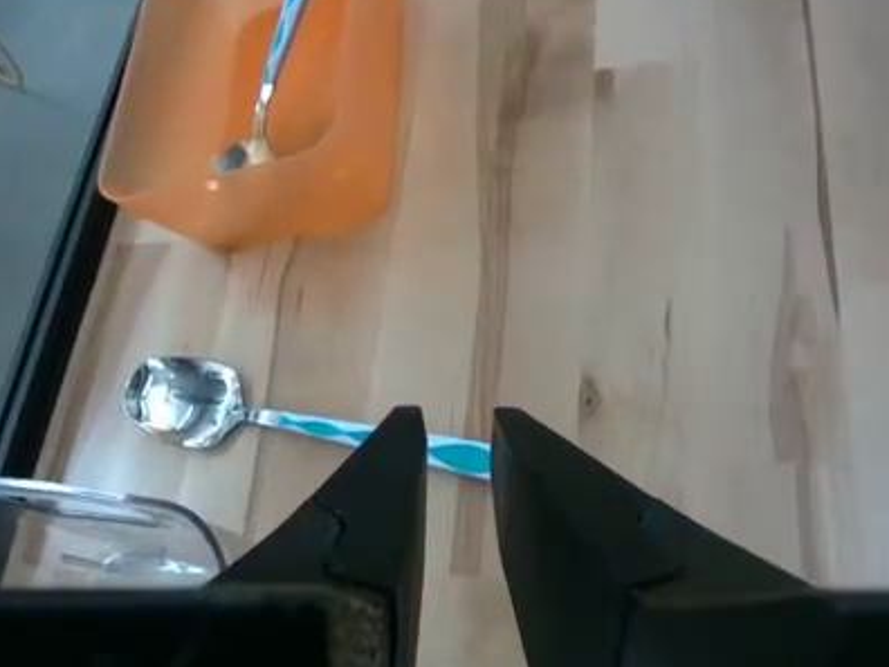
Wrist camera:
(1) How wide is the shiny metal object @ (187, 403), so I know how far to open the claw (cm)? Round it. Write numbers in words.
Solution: Four centimetres.
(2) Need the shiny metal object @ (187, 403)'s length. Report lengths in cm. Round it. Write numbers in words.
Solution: Six centimetres.
